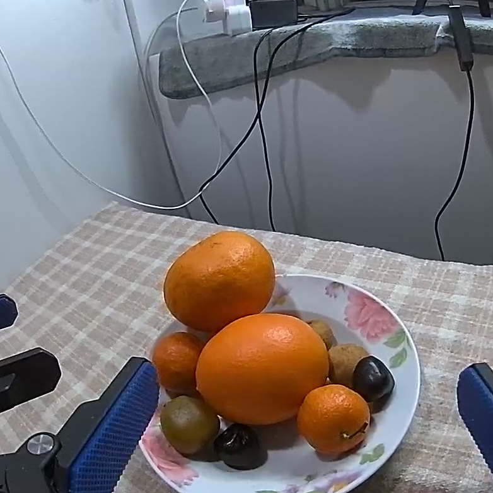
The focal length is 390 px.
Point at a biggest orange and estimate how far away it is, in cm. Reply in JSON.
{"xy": [219, 280], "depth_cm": 22.1}
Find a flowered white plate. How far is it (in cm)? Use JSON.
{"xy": [385, 326], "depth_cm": 24.5}
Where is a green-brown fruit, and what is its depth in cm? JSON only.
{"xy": [190, 425], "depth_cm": 19.0}
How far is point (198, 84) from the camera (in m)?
0.495
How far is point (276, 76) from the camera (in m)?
0.462
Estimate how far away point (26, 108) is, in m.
0.392
